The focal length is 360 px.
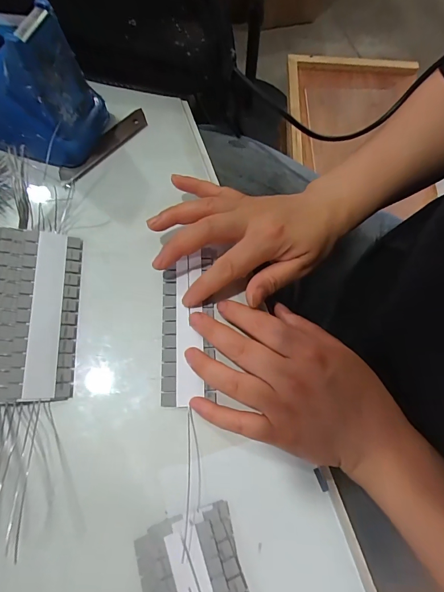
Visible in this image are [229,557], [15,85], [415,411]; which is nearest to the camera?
[229,557]

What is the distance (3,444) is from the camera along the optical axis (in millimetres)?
247

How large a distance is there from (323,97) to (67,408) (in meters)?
0.816

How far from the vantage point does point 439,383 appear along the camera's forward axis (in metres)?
0.358

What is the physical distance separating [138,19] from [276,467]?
1.402ft

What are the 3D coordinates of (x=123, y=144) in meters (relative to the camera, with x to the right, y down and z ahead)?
(-0.090, -0.137, 0.325)

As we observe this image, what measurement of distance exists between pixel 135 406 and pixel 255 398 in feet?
0.292

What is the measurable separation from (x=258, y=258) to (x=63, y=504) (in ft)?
0.702

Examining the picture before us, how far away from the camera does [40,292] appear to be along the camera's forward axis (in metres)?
0.268

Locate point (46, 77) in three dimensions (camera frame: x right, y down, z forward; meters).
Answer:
(-0.125, -0.156, 0.256)

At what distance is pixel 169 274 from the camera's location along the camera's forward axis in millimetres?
289

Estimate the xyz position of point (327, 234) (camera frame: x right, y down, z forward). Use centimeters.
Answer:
(8.3, -4.8, 28.2)

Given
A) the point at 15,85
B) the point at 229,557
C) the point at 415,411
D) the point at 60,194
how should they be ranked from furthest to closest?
the point at 415,411, the point at 60,194, the point at 15,85, the point at 229,557

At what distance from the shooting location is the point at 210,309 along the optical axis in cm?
28.6

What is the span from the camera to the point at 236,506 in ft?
0.791

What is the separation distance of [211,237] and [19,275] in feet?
0.477

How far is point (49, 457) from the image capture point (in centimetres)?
24.7

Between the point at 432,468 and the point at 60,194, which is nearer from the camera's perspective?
the point at 432,468

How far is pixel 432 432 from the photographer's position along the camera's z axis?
13.96 inches

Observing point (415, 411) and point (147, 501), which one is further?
point (415, 411)

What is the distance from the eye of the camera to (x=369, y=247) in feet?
1.415

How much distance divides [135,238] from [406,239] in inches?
11.99

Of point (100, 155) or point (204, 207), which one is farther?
point (100, 155)
